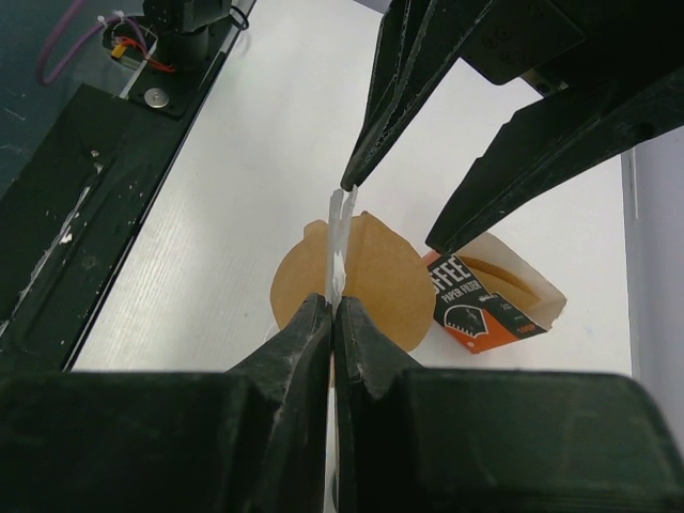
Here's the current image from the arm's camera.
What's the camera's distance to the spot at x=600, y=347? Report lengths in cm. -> 60.5cm or so.
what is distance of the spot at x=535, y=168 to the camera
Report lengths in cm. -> 14.5cm.
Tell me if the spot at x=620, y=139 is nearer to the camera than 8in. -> yes
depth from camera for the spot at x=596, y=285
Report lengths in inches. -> Somewhere near 25.4in.
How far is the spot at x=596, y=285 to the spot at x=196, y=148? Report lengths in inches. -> roughly 24.5in
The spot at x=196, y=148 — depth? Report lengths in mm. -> Roughly 533mm.
